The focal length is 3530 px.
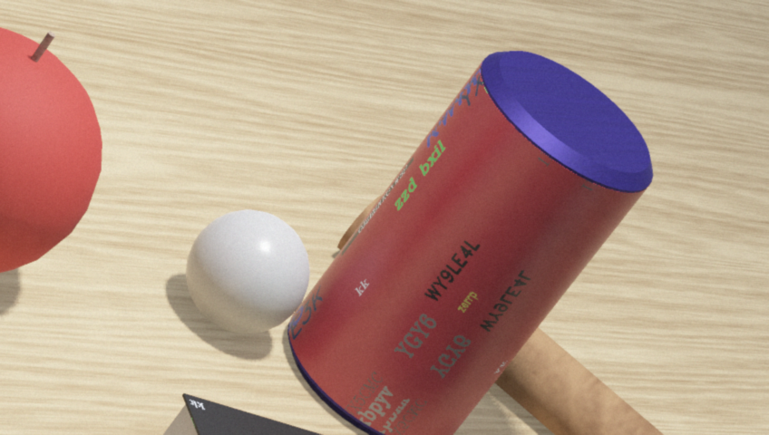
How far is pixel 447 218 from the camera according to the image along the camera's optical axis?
3.634 feet

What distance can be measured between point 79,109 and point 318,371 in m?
0.140

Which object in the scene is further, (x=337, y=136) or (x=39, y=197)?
(x=337, y=136)

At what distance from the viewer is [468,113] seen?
1.106 m

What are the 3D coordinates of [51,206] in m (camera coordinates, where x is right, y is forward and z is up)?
(-0.098, 1.038, 0.003)

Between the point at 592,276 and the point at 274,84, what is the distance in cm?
14.4

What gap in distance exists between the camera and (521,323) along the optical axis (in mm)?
1126

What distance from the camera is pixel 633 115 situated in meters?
1.498

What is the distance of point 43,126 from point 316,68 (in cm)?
32.3

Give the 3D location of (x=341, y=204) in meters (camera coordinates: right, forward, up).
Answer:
(-0.015, 1.264, 0.005)

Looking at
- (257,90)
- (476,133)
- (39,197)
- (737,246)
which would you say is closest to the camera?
(39,197)

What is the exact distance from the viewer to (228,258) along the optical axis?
111.8 centimetres

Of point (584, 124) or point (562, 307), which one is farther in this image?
point (562, 307)

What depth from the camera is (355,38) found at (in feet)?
4.554

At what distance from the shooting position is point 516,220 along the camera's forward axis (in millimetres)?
1100

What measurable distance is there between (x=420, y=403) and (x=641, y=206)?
1.027ft

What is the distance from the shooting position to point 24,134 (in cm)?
102.8
